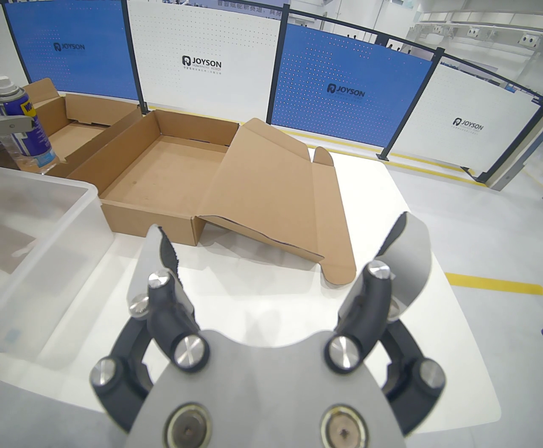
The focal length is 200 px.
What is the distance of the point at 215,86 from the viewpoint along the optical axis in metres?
2.152

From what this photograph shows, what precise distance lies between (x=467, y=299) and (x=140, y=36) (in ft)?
11.586

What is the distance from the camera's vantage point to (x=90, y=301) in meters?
0.241

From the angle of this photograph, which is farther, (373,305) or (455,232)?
(455,232)

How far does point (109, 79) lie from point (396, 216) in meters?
3.132

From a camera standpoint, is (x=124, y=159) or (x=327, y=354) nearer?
(x=327, y=354)

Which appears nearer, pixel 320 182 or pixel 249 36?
pixel 320 182

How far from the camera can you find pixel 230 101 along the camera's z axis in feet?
7.398

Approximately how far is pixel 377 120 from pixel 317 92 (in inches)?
29.41

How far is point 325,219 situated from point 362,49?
221.4cm

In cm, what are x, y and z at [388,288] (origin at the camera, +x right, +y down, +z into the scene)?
(4.5, 2.7, 7.5)

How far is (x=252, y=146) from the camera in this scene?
0.447 meters

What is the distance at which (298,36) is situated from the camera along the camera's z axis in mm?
1785

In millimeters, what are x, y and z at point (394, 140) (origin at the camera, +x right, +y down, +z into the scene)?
(1469, -890, 2346)

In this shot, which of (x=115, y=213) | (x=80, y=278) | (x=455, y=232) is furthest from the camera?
(x=455, y=232)

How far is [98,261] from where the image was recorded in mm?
275

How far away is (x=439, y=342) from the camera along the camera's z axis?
271 mm

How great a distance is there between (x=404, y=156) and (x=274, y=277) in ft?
9.636

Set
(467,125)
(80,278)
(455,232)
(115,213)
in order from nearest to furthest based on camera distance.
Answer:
1. (80,278)
2. (115,213)
3. (455,232)
4. (467,125)

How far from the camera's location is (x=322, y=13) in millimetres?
1920

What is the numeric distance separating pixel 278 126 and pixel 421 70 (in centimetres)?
151.9

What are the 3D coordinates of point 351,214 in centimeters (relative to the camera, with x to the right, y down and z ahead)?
(17.3, -0.3, 42.8)

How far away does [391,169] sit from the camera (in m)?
2.272
